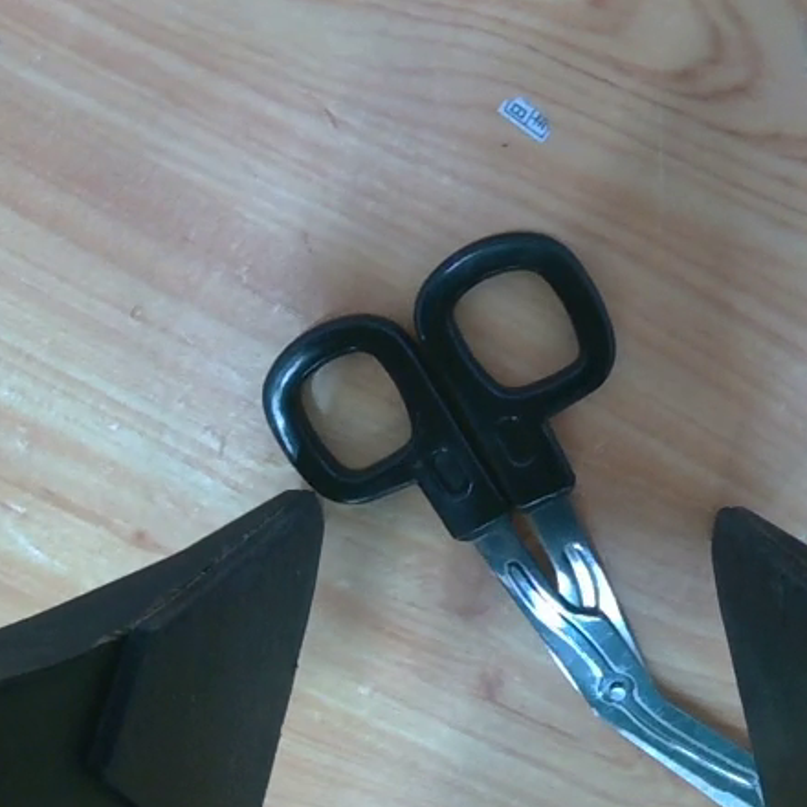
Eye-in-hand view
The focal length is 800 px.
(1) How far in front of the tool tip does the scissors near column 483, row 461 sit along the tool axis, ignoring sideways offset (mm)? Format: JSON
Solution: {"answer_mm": 6}
